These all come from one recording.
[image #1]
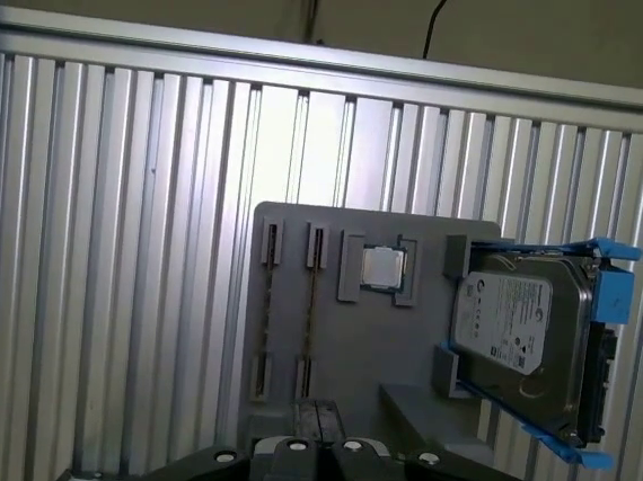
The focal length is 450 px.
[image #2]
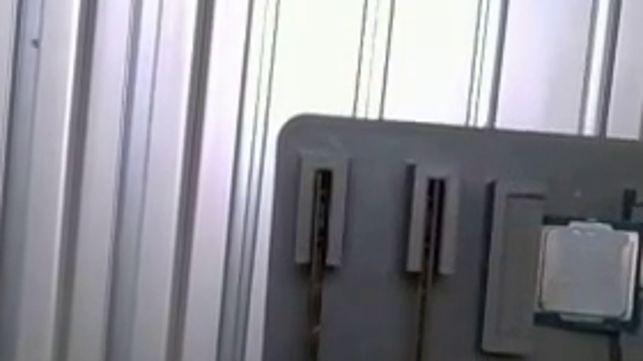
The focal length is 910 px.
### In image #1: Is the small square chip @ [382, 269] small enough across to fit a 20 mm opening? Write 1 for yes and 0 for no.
0

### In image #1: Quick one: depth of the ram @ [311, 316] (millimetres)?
Around 363 mm.

